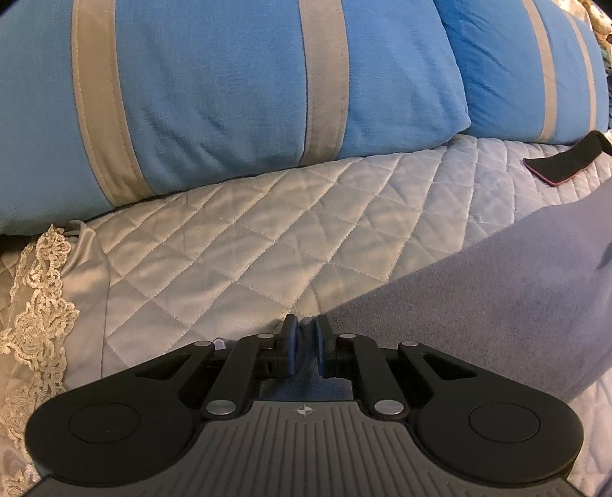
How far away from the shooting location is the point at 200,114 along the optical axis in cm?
20.7

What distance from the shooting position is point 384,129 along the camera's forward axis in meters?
0.268

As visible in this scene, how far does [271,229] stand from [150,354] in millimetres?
127

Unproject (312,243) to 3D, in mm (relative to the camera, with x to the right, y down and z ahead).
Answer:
(6, -10, 206)

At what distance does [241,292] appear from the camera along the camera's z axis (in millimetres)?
180

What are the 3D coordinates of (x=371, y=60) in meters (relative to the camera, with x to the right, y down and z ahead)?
(0.065, -0.191, 0.223)

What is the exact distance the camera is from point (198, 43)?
174 mm

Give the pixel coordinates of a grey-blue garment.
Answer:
(478, 291)

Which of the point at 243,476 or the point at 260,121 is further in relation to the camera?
the point at 260,121

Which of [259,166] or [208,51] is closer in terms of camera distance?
[208,51]

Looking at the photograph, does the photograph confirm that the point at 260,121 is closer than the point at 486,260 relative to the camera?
No

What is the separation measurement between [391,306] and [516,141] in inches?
14.90

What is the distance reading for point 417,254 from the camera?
0.192 metres

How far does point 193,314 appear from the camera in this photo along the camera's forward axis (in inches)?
6.66

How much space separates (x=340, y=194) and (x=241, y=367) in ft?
0.639

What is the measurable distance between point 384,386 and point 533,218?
23.0 centimetres

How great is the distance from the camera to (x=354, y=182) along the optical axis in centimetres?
25.6

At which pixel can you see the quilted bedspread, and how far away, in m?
[237,245], 0.210 m

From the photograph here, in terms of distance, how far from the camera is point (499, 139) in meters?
0.316
